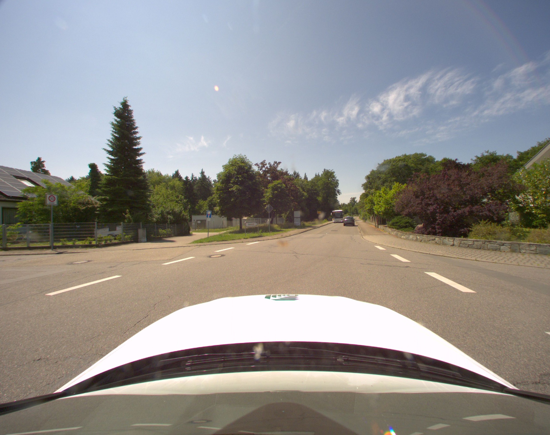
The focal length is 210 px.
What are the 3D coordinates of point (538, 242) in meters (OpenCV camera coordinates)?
(10.77, 1.05, 8.55)

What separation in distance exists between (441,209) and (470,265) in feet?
28.8

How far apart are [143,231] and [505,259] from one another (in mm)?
21755

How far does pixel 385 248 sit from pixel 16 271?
572 inches

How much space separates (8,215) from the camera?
17.2m

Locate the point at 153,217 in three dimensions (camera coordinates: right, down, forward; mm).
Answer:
(-15728, 124, 25751)

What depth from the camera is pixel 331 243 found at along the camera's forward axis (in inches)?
477

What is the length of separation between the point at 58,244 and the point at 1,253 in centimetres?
288

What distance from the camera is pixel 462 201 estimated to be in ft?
39.1

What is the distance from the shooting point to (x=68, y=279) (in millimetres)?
5772

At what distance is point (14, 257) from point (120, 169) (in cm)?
1137

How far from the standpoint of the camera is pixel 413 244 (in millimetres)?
10970

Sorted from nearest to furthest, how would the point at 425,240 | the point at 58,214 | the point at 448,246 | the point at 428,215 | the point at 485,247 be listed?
the point at 485,247
the point at 448,246
the point at 425,240
the point at 428,215
the point at 58,214

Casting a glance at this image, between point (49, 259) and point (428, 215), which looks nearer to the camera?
point (49, 259)

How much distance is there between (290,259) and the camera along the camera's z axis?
7514 mm

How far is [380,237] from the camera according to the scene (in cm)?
1508

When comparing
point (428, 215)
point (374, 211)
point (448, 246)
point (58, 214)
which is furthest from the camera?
point (374, 211)

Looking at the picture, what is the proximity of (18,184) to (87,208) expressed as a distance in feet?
24.0

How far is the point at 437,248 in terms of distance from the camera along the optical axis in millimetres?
9623

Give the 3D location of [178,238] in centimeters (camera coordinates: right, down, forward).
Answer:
(-1088, 234, 2236)

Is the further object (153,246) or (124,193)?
(124,193)

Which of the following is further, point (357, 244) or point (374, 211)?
point (374, 211)

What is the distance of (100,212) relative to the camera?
1860 cm
